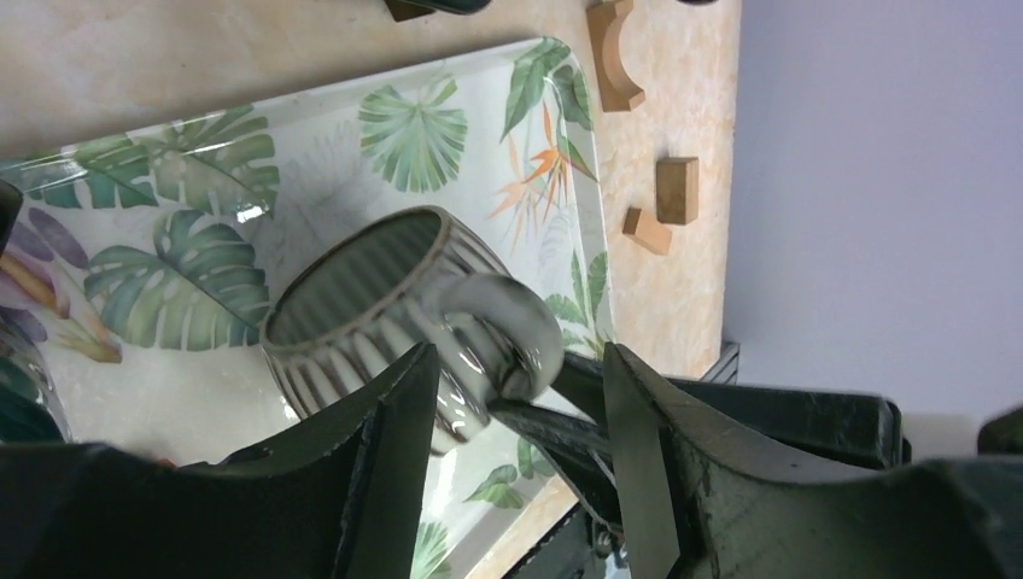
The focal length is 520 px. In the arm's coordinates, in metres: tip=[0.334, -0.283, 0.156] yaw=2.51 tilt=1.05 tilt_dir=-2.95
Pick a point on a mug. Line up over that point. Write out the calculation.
Mug: at (410, 284)
Going straight down, the gripper lands at: (448, 338)
Error right in the picture ~ -0.004 m
Error up in the picture ~ 0.016 m
Picture right, in the arm's axes = (cos(yaw), sin(yaw)) = (cos(2.51), sin(2.51)) = (-0.807, 0.590)
Picture up, in the arm's axes = (-sin(yaw), cos(yaw)) = (-0.590, -0.807)
Move = error right * picture right + error up * picture up = -0.004 * (-0.807, 0.590) + 0.016 * (-0.590, -0.807) = (-0.006, -0.015) m
Goal = tip + move = (0.334, -0.283) + (-0.006, -0.015) = (0.328, -0.298) m
Distance to move = sqrt((-0.006)**2 + (-0.015)**2) = 0.016 m
Already lined up (within 0.02 m)? 0.016 < 0.02, so yes
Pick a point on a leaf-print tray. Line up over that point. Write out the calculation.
Leaf-print tray: at (182, 211)
Going straight down, the gripper lands at: (448, 338)
Error right in the picture ~ -0.041 m
Error up in the picture ~ 0.038 m
Picture right, in the arm's axes = (cos(yaw), sin(yaw)) = (cos(2.51), sin(2.51)) = (-0.807, 0.590)
Picture up, in the arm's axes = (-sin(yaw), cos(yaw)) = (-0.590, -0.807)
Move = error right * picture right + error up * picture up = -0.041 * (-0.807, 0.590) + 0.038 * (-0.590, -0.807) = (0.011, -0.055) m
Goal = tip + move = (0.334, -0.283) + (0.011, -0.055) = (0.345, -0.338) m
Distance to move = sqrt(0.011**2 + (-0.055)**2) = 0.056 m
Already lined up (within 0.02 m)? 0.056 >= 0.02, so no
